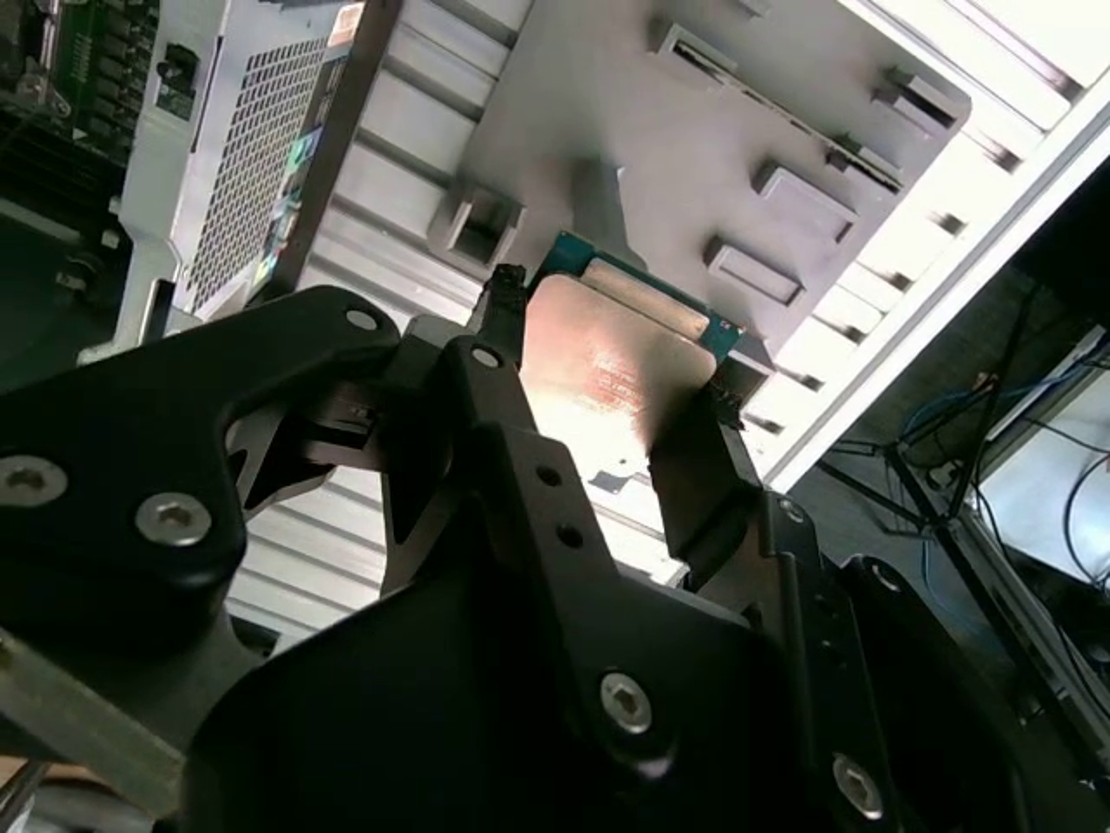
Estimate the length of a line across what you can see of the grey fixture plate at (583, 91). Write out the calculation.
Real size ≈ 21.8 cm
Edge pixels: (506, 72), (891, 209)
Size in the image = √((891 - 506)² + (209 - 72)²) = 409 px
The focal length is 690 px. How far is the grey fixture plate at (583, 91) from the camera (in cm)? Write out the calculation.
Distance from the camera = focal length · real size / size in the image = 690 · 21.8 / 409 = 36.8 cm
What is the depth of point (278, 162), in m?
0.304
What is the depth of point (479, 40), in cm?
33.9
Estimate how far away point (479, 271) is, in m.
0.406
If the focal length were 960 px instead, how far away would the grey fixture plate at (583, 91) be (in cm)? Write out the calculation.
Distance from the camera = focal length · real size / size in the image = 960 · 21.8 / 409 = 51.2 cm
